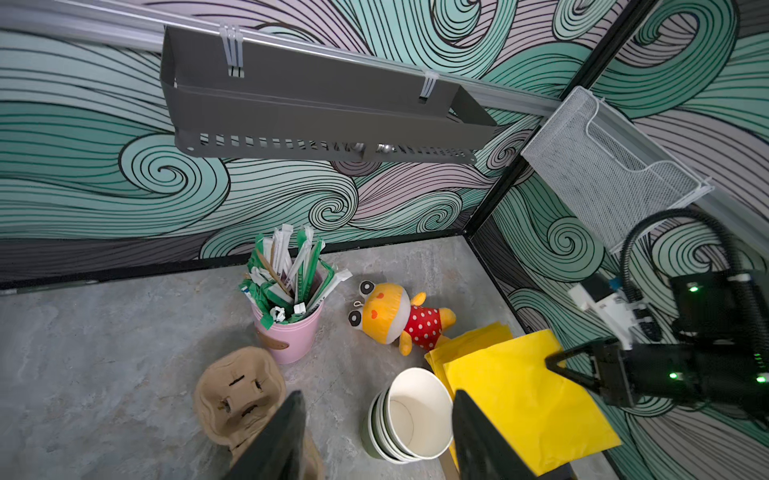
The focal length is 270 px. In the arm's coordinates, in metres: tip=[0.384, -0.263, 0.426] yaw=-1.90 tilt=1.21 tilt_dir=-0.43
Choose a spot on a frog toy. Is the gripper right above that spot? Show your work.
Frog toy: pixel (391, 317)
Spot straight below the gripper: (298, 479)
Error right in the image ≈ 0.126 m
Error up in the image ≈ 0.223 m
Image right, in the arm's axes = (cos(yaw), sin(yaw)) = (cos(-1.90), sin(-1.90)) = (-0.323, -0.946)
Image up, in the arm's axes = (-sin(yaw), cos(yaw)) = (0.946, -0.323)
Move = error right · image right + error up · image up = 0.126 · (-0.323, -0.946) + 0.223 · (0.946, -0.323) = (0.170, -0.191) m
Goal = tip + move = (0.384, -0.263) + (0.170, -0.191) = (0.554, -0.454) m
Distance to move = √(0.170² + (-0.191)²) = 0.256 m
Lined up (within 0.02 m)? 0.256 ≥ 0.02, so no
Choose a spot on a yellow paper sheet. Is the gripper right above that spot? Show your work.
Yellow paper sheet: pixel (543, 412)
Spot straight below the gripper: (298, 479)
Error right in the image ≈ 0.330 m
Error up in the image ≈ 0.067 m
Image right, in the arm's axes = (cos(yaw), sin(yaw)) = (cos(-1.90), sin(-1.90)) = (-0.323, -0.946)
Image up, in the arm's axes = (-sin(yaw), cos(yaw)) = (0.946, -0.323)
Move = error right · image right + error up · image up = 0.330 · (-0.323, -0.946) + 0.067 · (0.946, -0.323) = (-0.043, -0.334) m
Goal = tip + move = (0.384, -0.263) + (-0.043, -0.334) = (0.341, -0.597) m
Distance to move = √((-0.043)² + (-0.334)²) = 0.337 m
Lined up (within 0.02 m)? 0.337 ≥ 0.02, so no
